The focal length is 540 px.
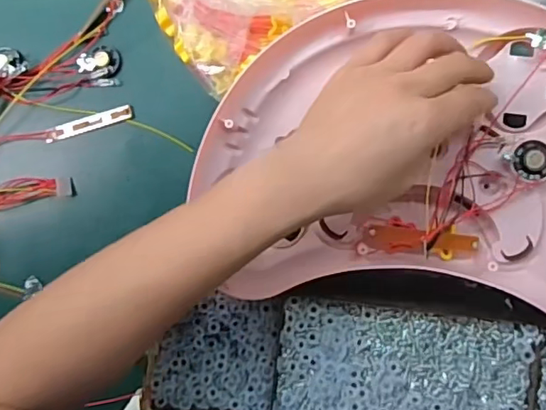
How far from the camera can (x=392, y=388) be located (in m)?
0.40

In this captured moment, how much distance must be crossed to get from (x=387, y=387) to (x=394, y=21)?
269mm

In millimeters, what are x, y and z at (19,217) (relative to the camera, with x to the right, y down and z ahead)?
(-219, 11, 475)

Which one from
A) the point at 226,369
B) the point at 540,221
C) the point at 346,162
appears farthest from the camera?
the point at 226,369

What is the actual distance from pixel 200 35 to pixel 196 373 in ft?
0.86

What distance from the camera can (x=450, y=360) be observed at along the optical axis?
1.288ft

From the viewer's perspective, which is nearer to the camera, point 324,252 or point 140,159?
point 324,252

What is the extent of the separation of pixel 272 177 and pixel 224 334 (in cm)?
18.2

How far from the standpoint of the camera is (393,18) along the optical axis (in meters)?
0.39

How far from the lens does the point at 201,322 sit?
0.44 m

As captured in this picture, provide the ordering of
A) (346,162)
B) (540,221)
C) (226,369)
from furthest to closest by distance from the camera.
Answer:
(226,369) → (540,221) → (346,162)

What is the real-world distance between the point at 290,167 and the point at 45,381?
178 millimetres

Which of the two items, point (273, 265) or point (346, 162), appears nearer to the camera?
point (346, 162)

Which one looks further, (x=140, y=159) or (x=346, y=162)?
(x=140, y=159)

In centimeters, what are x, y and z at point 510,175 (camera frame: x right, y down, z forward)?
(17.1, -2.2, 38.1)

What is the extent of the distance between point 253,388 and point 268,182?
0.607 ft

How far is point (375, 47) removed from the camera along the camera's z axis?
13.18 inches

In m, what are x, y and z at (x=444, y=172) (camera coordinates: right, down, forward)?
(0.123, -0.024, 0.382)

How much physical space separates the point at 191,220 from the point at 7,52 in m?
0.28

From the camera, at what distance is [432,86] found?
1.032 feet

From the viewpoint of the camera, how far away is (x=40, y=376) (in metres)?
0.30

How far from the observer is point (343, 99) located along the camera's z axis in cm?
31.9

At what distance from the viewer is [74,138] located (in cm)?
47.1
